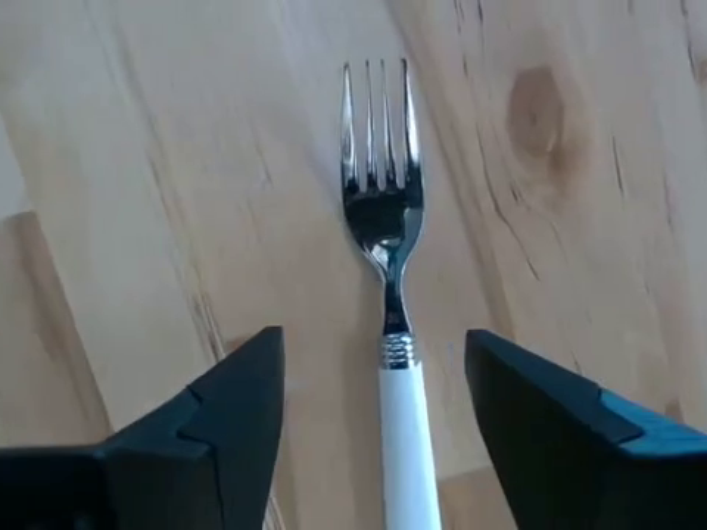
How much more must the gripper move forward for its fingers to be level with the fork @ (x=392, y=318)? Answer: 3.2 centimeters
If I wanted my jaws lined up with the fork @ (x=392, y=318), how far would I slide sideways? Answer: 0.5 centimeters to the right
